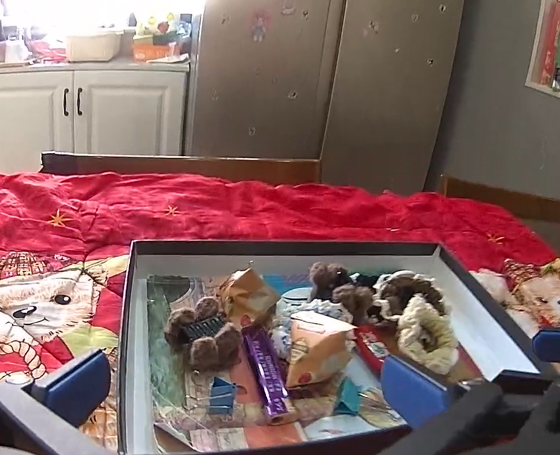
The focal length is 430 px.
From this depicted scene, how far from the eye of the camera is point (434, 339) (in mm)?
328

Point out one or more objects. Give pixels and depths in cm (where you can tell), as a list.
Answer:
- brown fuzzy hair clip [206, 334]: 28.4 cm
- purple bar [270, 374]: 27.6 cm
- blue binder clip [222, 396]: 24.7 cm
- black box [134, 346]
- brown triangular packet [319, 351]: 26.5 cm
- cream crochet scrunchie [426, 328]: 33.2 cm

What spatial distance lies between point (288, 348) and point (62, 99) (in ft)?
5.265

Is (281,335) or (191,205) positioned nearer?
(281,335)

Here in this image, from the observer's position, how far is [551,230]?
70.9 cm

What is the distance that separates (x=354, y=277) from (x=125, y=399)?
0.222 meters

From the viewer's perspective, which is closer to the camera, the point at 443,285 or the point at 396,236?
the point at 443,285

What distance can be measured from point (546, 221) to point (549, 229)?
0.444ft

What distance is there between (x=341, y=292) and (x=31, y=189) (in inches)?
15.56

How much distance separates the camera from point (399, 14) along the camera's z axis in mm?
1309

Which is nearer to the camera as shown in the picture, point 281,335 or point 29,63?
point 281,335

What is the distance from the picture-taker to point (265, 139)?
4.640 ft

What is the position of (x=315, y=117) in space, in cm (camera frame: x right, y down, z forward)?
(12.3, -37.0, 141.7)

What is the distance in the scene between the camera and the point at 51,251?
0.387m

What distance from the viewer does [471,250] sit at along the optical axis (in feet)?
1.729

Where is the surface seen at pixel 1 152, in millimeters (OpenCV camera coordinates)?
(-1167, -333, 1524)

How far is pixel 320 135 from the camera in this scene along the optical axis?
145.0 centimetres

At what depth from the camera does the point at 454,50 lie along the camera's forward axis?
1411 millimetres
